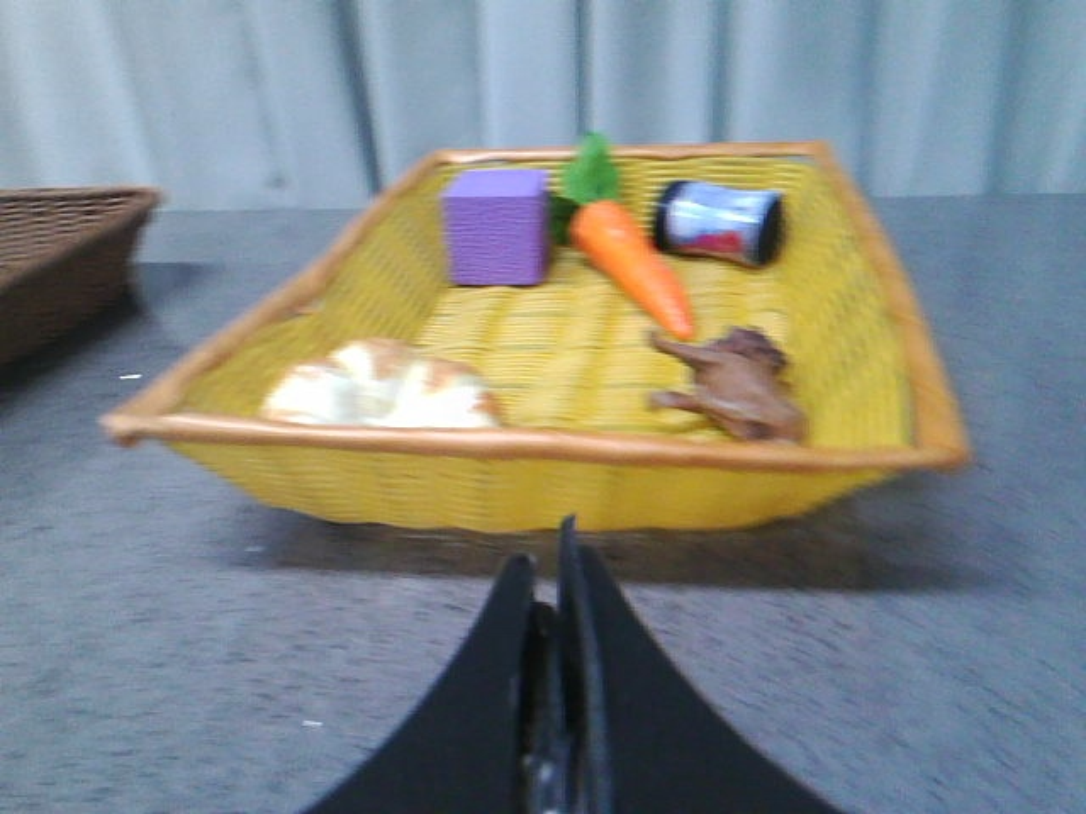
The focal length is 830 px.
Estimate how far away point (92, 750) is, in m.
0.262
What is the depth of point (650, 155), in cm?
58.7
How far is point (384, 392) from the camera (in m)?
0.348
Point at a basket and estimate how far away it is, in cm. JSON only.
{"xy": [570, 365], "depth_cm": 45.8}
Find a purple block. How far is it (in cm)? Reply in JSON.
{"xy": [496, 207], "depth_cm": 51.8}
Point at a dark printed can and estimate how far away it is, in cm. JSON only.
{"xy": [703, 219], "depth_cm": 54.0}
